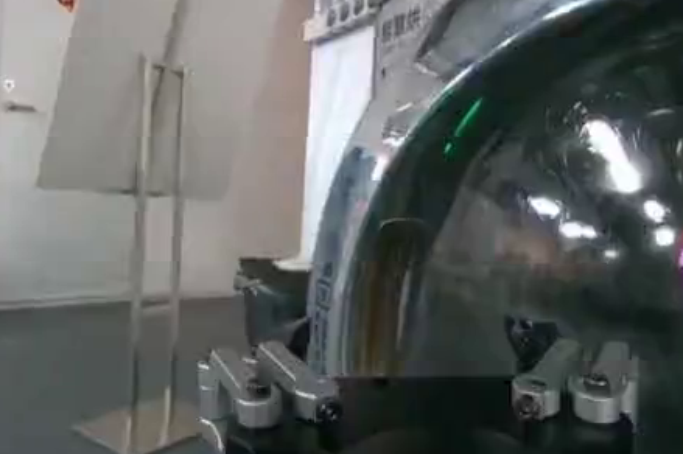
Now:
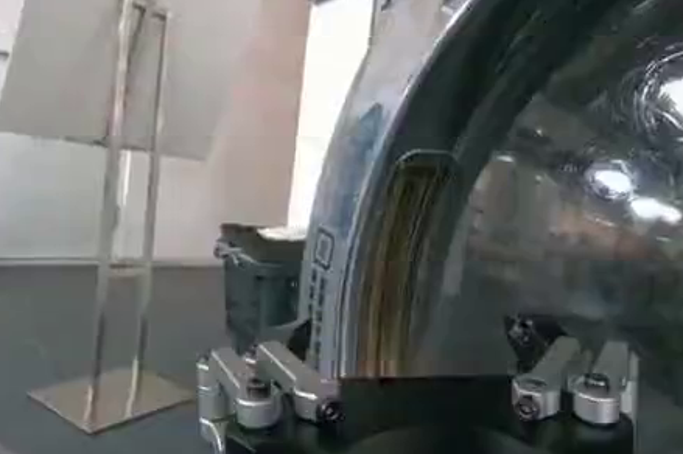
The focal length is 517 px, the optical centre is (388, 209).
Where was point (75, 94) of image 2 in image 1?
[106, 149]
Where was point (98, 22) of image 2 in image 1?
[124, 84]
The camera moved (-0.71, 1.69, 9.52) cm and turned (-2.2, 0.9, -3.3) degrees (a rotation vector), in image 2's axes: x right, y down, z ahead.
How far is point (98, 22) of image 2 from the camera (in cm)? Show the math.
In image 1: (124, 84)
Lens distortion: small
Without the rotation = (124, 84) rotated by (2.2, -0.9, 3.3) degrees = (119, 46)
Parallax in y = 46 - 22 = 24 px
Pixels from centre = 46 - 209 = -163 px
Depth = (focal length * move down - pixels from centre * move ahead) / parallax = (517 * 1.69 - (-163) * 9.52) / 24 = (873.73 - (-1551.76)) / 24 = 2425.49 / 24 = 101.1 cm
